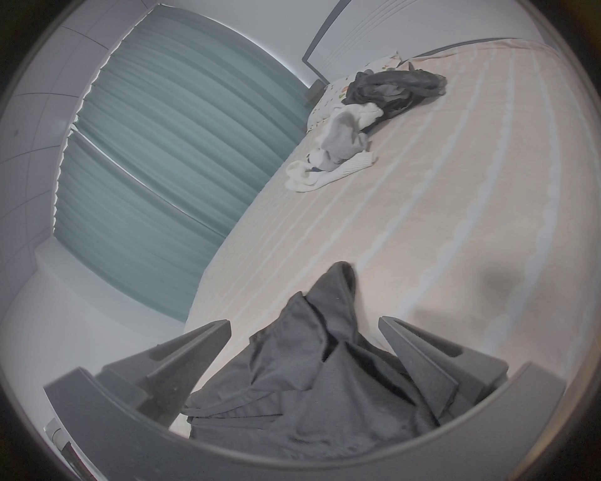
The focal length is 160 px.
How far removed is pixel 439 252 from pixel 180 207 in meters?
1.826

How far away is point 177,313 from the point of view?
1840 mm

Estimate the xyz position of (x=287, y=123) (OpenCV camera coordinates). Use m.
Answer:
(-0.127, -1.139, 1.368)

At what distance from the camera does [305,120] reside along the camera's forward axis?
140.7cm

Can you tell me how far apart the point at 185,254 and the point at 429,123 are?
2.060 m

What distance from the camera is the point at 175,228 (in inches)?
55.68

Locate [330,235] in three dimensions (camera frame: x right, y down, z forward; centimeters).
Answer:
(5.1, -0.9, 27.5)

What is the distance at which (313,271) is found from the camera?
0.852 ft

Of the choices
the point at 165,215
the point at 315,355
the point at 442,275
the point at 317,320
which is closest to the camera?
the point at 442,275

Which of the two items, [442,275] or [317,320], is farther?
[317,320]

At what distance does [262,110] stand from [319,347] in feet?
5.757

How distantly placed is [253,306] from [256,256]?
188 mm

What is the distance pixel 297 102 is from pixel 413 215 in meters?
1.763

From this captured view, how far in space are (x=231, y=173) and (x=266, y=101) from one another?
2.512 feet

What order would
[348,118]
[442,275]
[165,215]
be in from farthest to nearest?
1. [165,215]
2. [348,118]
3. [442,275]

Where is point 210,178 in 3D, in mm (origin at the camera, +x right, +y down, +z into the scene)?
(-844, -585, 1348)

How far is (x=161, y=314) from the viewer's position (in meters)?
1.765

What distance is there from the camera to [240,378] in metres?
0.222

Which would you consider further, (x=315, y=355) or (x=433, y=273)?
(x=315, y=355)

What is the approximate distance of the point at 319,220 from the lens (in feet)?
1.062

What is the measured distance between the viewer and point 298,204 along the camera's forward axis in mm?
460

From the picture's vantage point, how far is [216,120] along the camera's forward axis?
1145 millimetres

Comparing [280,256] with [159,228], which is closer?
[280,256]
